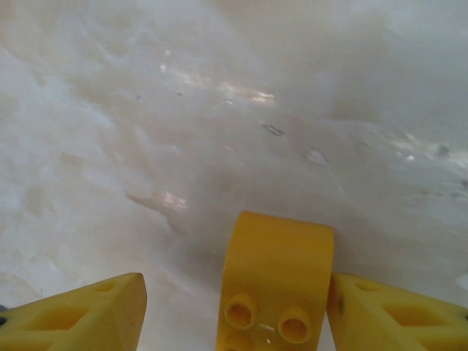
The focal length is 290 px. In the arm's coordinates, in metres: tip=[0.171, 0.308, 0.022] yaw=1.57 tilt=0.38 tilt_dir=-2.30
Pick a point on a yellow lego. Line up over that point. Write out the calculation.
Yellow lego: pixel (278, 286)
Spot straight below the gripper: (236, 287)
Gap right in the image ~ 0.015 m
Gap up in the image ~ 0.008 m
Image right, in the arm's axes = (cos(yaw), sin(yaw)) = (cos(1.57), sin(1.57)) = (0.001, 1.000)
Image up, in the arm's axes = (-sin(yaw), cos(yaw)) = (-1.000, 0.001)
Move = gap right * image right + gap up * image up = 0.015 * (0.001, 1.000) + 0.008 * (-1.000, 0.001) = (-0.008, 0.015) m
Goal = tip + move = (0.171, 0.308) + (-0.008, 0.015) = (0.163, 0.323) m
Length of the move = sqrt((-0.008)**2 + 0.015**2) = 0.017 m
Lined up to begin with (within 0.02 m)? 0.017 < 0.02, so yes
